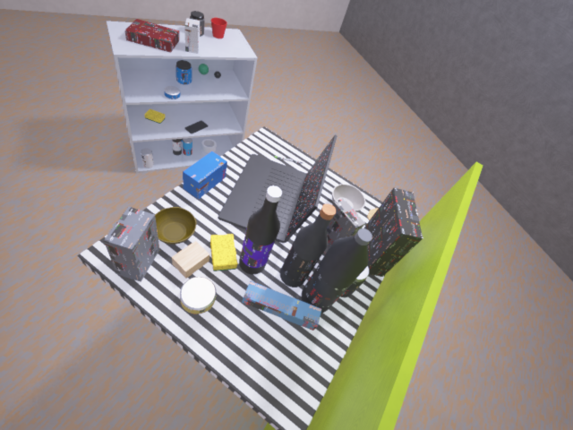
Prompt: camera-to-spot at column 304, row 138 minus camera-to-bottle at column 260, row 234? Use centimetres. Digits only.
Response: 199.0

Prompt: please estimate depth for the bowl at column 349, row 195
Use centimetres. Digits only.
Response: 111.2

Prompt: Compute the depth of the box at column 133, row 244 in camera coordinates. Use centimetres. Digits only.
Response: 66.3

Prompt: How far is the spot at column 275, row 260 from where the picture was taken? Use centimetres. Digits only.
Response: 90.0

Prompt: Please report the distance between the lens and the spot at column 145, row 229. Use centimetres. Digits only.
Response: 69.1

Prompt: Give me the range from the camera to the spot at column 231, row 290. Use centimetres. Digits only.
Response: 81.5

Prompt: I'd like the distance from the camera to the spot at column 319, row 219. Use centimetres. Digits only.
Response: 66.8

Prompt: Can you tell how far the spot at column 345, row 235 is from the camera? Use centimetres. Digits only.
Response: 84.5

